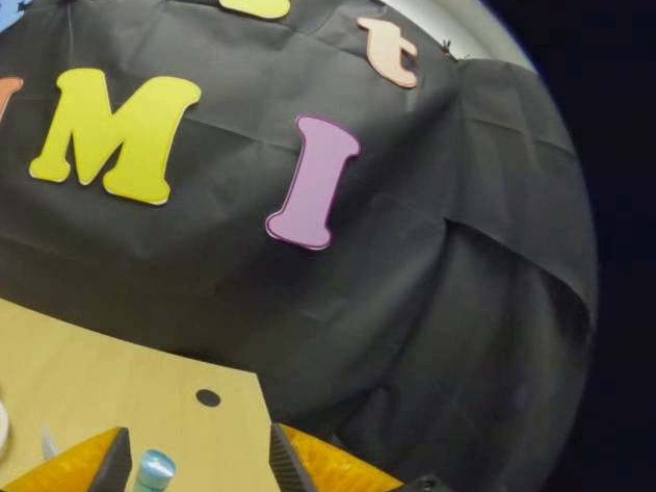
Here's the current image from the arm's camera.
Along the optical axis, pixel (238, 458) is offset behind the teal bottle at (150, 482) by 254 millimetres.
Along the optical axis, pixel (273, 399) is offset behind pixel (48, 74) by 360 millimetres.
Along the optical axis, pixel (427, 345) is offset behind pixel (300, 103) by 228 millimetres.
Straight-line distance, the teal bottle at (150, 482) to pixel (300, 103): 828 millimetres.
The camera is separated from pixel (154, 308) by 685 millimetres.
